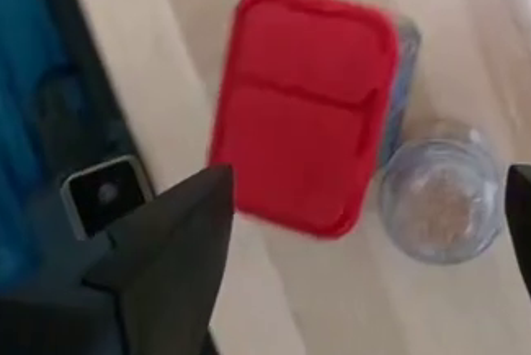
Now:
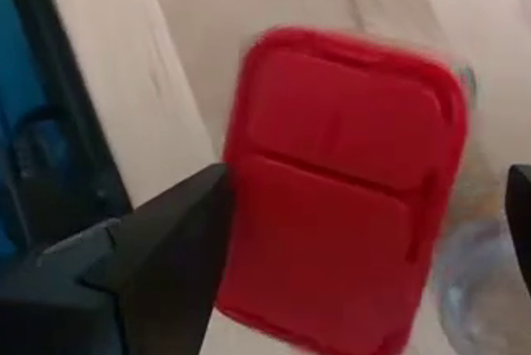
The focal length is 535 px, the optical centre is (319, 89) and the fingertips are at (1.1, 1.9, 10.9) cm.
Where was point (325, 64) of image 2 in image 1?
[296, 14]
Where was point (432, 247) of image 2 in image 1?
[375, 146]
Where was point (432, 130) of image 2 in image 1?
[374, 60]
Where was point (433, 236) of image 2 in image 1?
[376, 137]
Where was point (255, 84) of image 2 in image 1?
[244, 29]
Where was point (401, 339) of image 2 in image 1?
[353, 216]
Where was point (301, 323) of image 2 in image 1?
[276, 205]
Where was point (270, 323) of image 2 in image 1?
[252, 206]
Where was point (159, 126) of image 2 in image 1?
[161, 81]
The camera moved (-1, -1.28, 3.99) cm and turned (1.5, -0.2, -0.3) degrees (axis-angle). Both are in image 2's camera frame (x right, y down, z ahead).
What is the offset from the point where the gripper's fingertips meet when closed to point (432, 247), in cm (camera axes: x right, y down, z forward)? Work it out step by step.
Match in image 1: (375, 146)
Lens distortion: small
Corrected for the turn = (375, 146) rotated by (-1.5, 0.2, 0.3) degrees = (377, 161)
Parallax in y = 161 - 247 = -86 px
Pixels from centre = 161 - 89 = 72 px
Depth = (focal length · move down - pixels from centre · move ahead) / parallax = (535 · (-1.28) - 72 · 3.99) / (-86) = (-684.8 - 287.28) / (-86) = -972.08 / (-86) = 11.3 cm
Right of the camera = (x - centre x) · depth / focal length = (432 - 319) · 11.3 / 535 = 2.4 cm
Down from the camera = (y - centre y) · depth / focal length = (247 - 89) · 11.3 / 535 = 3.3 cm
From the fingertips = (right, down, depth) - fingertips = (2.4, 3.3, 11.3) - (1.1, 1.9, 10.9) = (1.3, 1.4, 0.4) cm
Would closing now pinch that exact spot? maybe
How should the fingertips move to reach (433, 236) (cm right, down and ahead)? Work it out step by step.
Match in image 1: (376, 137)
Lens distortion: small
Corrected for the turn = (376, 137) rotated by (-1.5, 0.2, 0.3) degrees = (378, 151)
Parallax in y = 151 - 236 = -85 px
Pixels from centre = 151 - 89 = 62 px
Depth = (focal length · move down - pixels from centre · move ahead) / parallax = (535 · (-1.28) - 62 · 3.99) / (-85) = (-684.8 - 247.38) / (-85) = -932.18 / (-85) = 11.0 cm
Right of the camera = (x - centre x) · depth / focal length = (433 - 319) · 11.0 / 535 = 2.3 cm
Down from the camera = (y - centre y) · depth / focal length = (236 - 89) · 11.0 / 535 = 3.0 cm
From the fingertips = (right, down, depth) - fingertips = (2.3, 3.0, 11.0) - (1.1, 1.9, 10.9) = (1.2, 1.1, 0.1) cm
Would closing now pinch that exact spot? maybe
